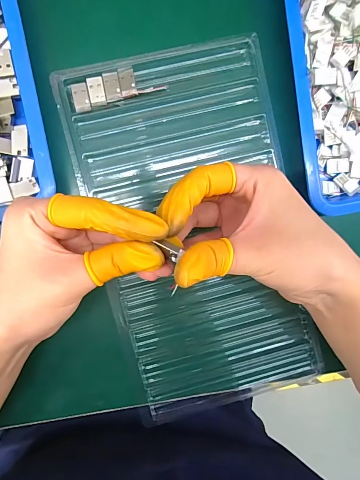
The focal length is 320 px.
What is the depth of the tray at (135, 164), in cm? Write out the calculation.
Endpoints: (149, 53), (220, 404)
Physical size ≈ 29.4 cm
Size in pixels = sqrt((220 - 149)^2 + (404 - 53)^2) = 358 px
Distance = focal length * physical size / size in pixels = 320 * 29.4 / 358 = 26.3 cm
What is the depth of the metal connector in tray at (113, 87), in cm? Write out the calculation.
Endpoints: (109, 72), (114, 101)
Physical size ≈ 2.2 cm
Size in pixels = sqrt((114 - 109)^2 + (101 - 72)^2) = 29 px
Distance = focal length * physical size / size in pixels = 320 * 2.2 / 29 = 24.3 cm
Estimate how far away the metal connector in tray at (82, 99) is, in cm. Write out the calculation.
Endpoints: (77, 83), (84, 112)
Physical size ≈ 2.2 cm
Size in pixels = sqrt((84 - 77)^2 + (112 - 83)^2) = 30 px
Distance = focal length * physical size / size in pixels = 320 * 2.2 / 30 = 23.5 cm
